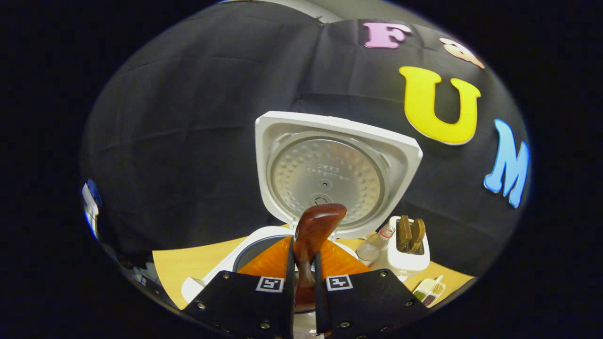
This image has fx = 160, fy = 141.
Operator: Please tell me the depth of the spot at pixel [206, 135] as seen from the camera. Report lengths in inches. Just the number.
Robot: 25.2
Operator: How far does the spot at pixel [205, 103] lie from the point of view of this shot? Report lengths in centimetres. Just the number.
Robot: 55.2
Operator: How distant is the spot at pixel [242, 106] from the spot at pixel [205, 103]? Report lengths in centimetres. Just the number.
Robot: 19.9
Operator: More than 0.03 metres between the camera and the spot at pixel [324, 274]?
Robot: yes
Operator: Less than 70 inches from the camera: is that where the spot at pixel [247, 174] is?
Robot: yes
